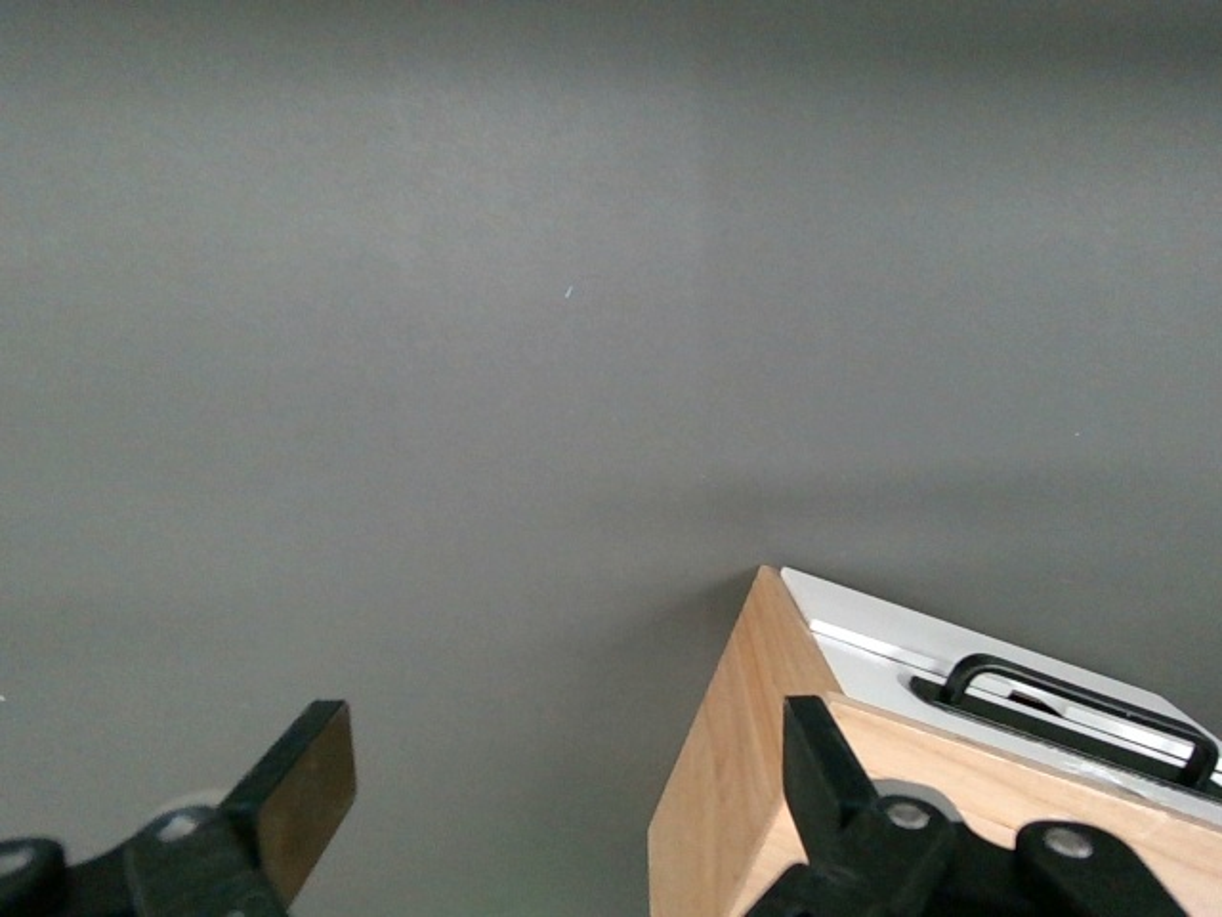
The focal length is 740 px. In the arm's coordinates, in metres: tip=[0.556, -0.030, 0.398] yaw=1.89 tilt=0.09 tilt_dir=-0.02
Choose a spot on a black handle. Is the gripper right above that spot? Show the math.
Black handle: pixel (1083, 698)
Spot straight below the gripper: (619, 456)
Error right in the picture ≈ 0.268 m
Error up in the picture ≈ -0.118 m
Picture right, in the arm's axes = (cos(yaw), sin(yaw)) = (cos(1.89), sin(1.89)) = (-0.314, 0.949)
Picture up, in the arm's axes = (-sin(yaw), cos(yaw)) = (-0.949, -0.314)
Move = error right * picture right + error up * picture up = 0.268 * (-0.314, 0.949) + (-0.118) * (-0.949, -0.314) = (0.028, 0.291) m
New position = tip + move = (0.556, -0.030) + (0.028, 0.291) = (0.584, 0.261) m
Distance to move = sqrt(0.028^2 + 0.291^2) = 0.292 m
Lined up (within 0.02 m)? 0.292 >= 0.02, so no
